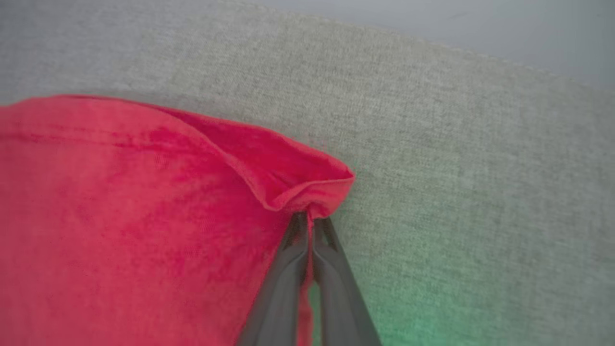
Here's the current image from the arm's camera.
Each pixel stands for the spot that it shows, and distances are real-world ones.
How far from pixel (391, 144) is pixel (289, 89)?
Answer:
54 millimeters
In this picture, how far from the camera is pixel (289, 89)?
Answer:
114 millimeters
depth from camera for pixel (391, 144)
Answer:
104 millimeters
